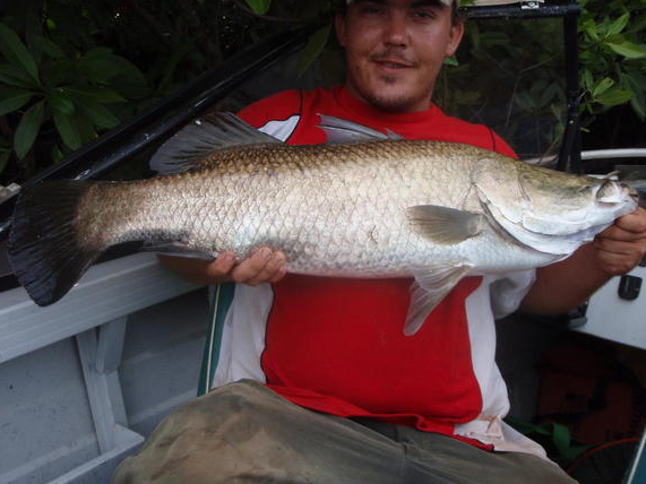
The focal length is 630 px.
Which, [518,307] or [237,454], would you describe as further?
[518,307]

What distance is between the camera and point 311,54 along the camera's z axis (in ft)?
7.81

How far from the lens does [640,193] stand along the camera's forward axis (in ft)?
7.69

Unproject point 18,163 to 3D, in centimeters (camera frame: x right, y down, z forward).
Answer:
(-130, -34, 267)

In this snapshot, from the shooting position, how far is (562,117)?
2.58m

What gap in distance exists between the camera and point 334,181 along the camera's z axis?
1.82 meters

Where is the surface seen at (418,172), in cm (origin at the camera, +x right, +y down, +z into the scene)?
(28, -20, 185)

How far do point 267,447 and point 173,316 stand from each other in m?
1.05

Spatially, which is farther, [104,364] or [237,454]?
[104,364]

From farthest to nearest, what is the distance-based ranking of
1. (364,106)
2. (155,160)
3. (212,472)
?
(364,106) → (155,160) → (212,472)

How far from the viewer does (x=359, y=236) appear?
1.81 meters

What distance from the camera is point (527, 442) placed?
217cm

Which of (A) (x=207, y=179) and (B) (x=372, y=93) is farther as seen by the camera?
(B) (x=372, y=93)

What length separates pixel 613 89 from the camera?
3250mm

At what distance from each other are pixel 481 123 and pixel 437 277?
98 cm

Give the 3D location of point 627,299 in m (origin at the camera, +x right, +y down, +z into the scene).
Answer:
(1.35, 0.25, 2.82)

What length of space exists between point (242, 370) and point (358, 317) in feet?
1.51

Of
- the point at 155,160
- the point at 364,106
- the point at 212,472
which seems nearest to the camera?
the point at 212,472

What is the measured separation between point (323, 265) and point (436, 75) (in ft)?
3.01

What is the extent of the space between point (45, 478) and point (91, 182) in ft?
3.86

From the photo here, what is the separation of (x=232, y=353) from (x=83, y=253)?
2.15 feet

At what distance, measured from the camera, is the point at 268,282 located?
191 centimetres

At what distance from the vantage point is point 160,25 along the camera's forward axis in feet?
9.66
